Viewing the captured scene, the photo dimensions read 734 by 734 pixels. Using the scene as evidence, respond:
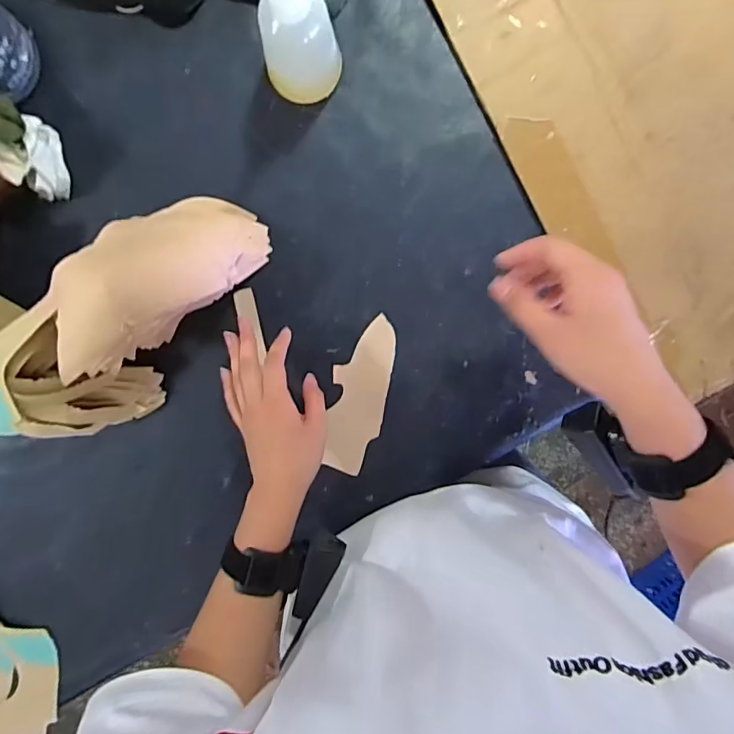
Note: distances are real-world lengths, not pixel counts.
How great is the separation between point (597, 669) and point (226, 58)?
544 mm

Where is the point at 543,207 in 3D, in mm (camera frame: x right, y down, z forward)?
(170, -154, 486)

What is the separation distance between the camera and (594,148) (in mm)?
474

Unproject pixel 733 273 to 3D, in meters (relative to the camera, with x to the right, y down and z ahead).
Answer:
(0.360, -0.092, 0.497)

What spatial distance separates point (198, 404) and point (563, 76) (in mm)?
471

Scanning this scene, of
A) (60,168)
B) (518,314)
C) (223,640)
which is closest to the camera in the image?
(518,314)

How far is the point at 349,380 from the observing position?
1.682ft

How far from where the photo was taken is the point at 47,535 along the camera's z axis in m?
0.53

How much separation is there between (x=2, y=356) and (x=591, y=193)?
0.53 meters

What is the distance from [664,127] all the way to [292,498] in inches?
18.84

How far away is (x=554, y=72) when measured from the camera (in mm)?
468

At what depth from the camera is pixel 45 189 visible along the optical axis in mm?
458

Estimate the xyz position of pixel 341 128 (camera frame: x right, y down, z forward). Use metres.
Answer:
(-0.024, -0.224, 0.474)

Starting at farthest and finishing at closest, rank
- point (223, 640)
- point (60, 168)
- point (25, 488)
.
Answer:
1. point (25, 488)
2. point (60, 168)
3. point (223, 640)

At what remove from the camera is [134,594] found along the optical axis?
53.7 cm

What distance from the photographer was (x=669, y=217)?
487 mm

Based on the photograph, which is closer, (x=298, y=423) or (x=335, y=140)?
(x=298, y=423)

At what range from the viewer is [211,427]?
52.2cm

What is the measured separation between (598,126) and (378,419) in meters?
0.35

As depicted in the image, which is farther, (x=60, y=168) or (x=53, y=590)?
(x=53, y=590)

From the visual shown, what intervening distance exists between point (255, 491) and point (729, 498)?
1.138 ft

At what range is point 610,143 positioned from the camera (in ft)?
1.55

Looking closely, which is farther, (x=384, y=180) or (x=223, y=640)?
(x=384, y=180)
